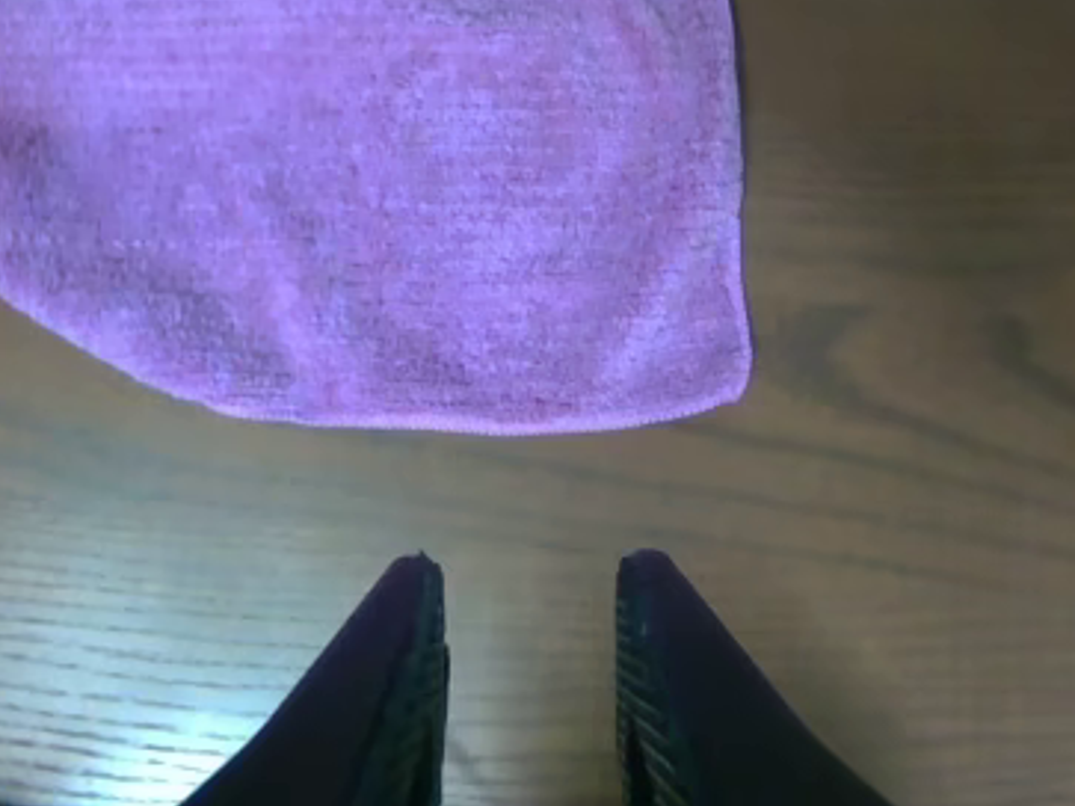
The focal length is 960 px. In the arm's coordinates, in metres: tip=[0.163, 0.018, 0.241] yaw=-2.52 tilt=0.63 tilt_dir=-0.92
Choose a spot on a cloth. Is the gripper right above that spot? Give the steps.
Cloth: at (345, 10)
Going straight down, the gripper lands at: (534, 515)
Error right in the image ≈ -0.074 m
Error up in the image ≈ 0.189 m
Image right, in the arm's axes = (cos(yaw), sin(yaw)) = (cos(-2.52), sin(-2.52)) = (-0.813, -0.582)
Image up, in the arm's axes = (-sin(yaw), cos(yaw)) = (0.582, -0.813)
Move = error right * image right + error up * image up = -0.074 * (-0.813, -0.582) + 0.189 * (0.582, -0.813) = (0.170, -0.111) m
New position = tip + move = (0.163, 0.018) + (0.170, -0.111) = (0.333, -0.093) m
Length of the move = sqrt(0.170^2 + (-0.111)^2) = 0.203 m
Lined up (within 0.02 m)? 0.203 >= 0.02, so no
